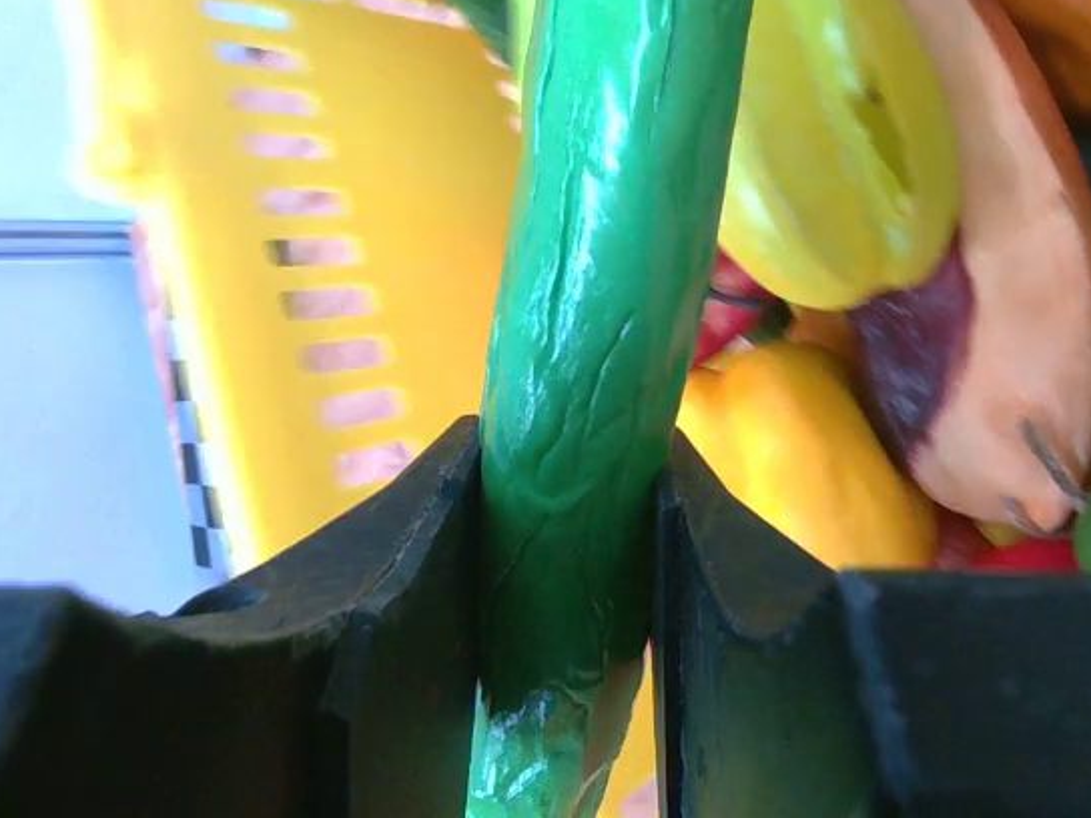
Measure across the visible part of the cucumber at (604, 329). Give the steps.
Actual size ≈ 2.6 cm
Edge pixels: (496, 314), (694, 342)
Size in the image = √((694 − 496)² + (342 − 314)²) = 200 px
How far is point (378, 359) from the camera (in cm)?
23.9
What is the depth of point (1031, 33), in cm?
22.7
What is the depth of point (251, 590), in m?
0.075
